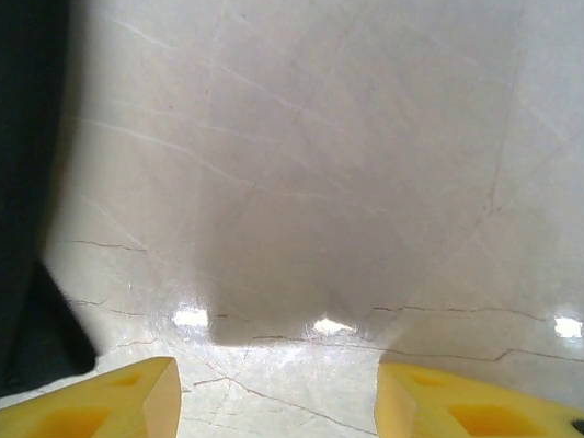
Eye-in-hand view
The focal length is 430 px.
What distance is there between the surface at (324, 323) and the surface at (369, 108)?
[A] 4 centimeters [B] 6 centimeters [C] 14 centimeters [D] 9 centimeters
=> A
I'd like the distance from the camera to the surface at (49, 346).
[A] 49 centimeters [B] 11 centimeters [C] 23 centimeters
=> B
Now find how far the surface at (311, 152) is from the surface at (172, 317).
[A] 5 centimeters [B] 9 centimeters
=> A
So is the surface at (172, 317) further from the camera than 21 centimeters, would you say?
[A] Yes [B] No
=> B
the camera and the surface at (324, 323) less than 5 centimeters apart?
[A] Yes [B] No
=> B
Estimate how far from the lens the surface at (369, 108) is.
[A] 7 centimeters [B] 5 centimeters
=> A
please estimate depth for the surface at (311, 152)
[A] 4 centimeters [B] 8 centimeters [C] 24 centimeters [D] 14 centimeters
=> B
